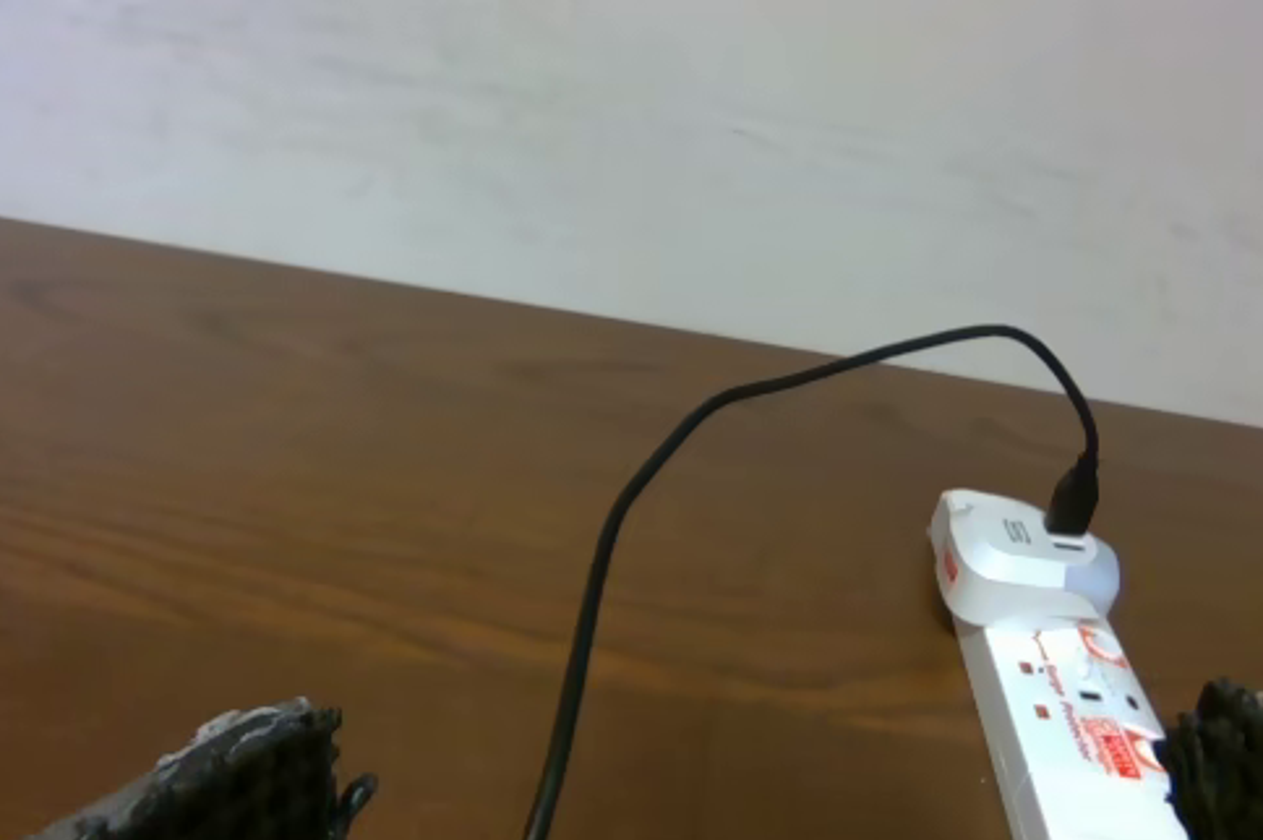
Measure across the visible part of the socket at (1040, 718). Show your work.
Real span ≈ 6.2 cm
Edges: (984, 733), (1143, 691)
Span in the image = √((1143 - 984)² + (733 - 691)²) = 164 px
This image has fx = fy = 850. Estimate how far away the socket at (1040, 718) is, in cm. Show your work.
Depth = focal length · real span / span in the image = 850 · 6.2 / 164 = 32.1 cm
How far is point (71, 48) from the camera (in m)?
0.543
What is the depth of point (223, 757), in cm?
7.7
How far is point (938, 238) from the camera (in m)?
0.581
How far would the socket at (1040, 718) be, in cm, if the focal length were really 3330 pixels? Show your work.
Depth = focal length · real span / span in the image = 3330 · 6.2 / 164 = 125.9 cm
